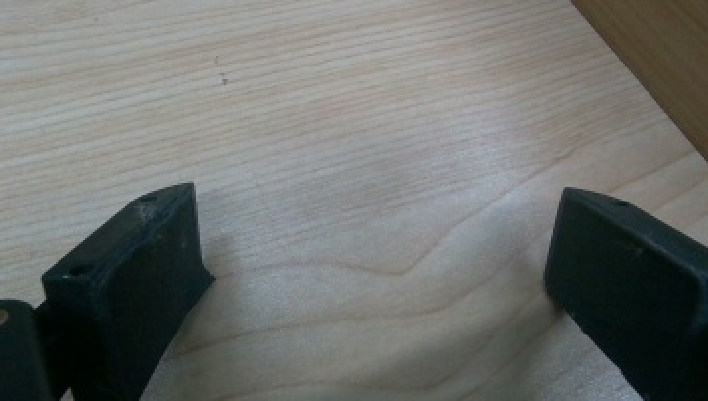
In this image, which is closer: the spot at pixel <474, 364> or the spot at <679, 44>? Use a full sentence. Looking at the spot at pixel <474, 364> and the spot at <679, 44>, what sits nearer the lens is the spot at pixel <474, 364>.
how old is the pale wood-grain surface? can't tell from the photo
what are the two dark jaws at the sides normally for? gripping and holding objects
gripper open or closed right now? open
